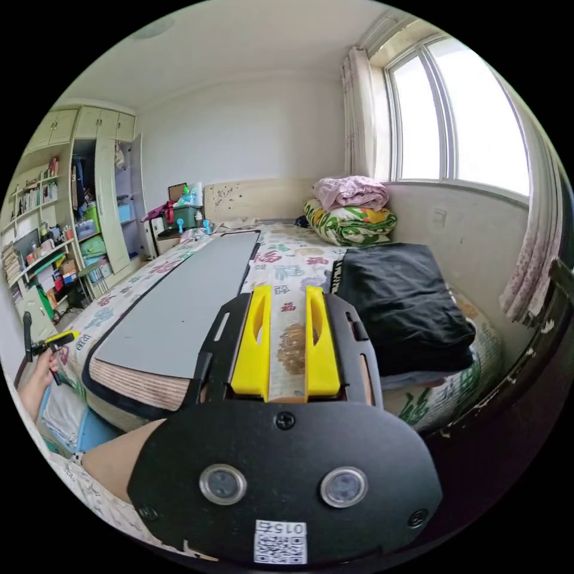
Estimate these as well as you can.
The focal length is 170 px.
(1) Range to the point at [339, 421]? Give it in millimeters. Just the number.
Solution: 43
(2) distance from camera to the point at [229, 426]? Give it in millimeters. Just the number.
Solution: 43
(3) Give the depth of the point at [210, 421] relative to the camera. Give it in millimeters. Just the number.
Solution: 43
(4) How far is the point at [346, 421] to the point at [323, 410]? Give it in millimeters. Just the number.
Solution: 9
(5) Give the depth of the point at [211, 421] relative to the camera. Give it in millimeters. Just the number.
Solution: 43
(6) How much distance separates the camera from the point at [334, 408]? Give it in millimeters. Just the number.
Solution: 47
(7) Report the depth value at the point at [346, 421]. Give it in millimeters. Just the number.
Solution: 43
